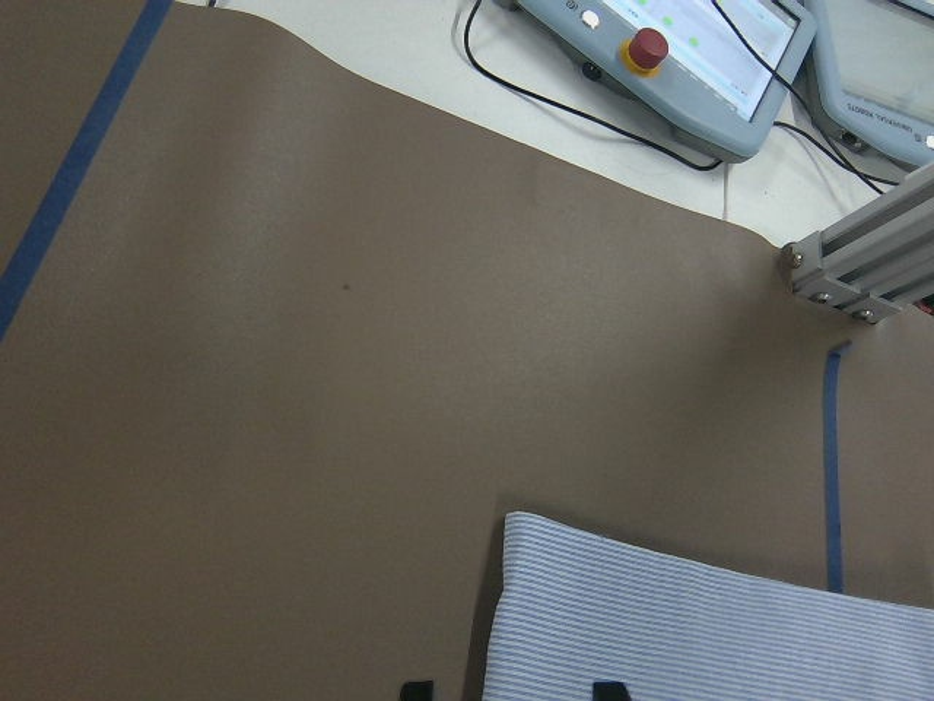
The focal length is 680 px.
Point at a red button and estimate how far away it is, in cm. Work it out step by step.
Pixel: (647, 47)
Edges: (634, 62), (661, 34)
Span in the image = sqrt((661 - 634)^2 + (62 - 34)^2) = 39 px
Physical span: about 3.0 cm
Depth = focal length * physical span / span in the image = 680 * 3.0 / 39 = 52.3 cm
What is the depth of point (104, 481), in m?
0.246
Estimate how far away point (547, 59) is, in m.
0.543
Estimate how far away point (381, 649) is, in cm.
26.1
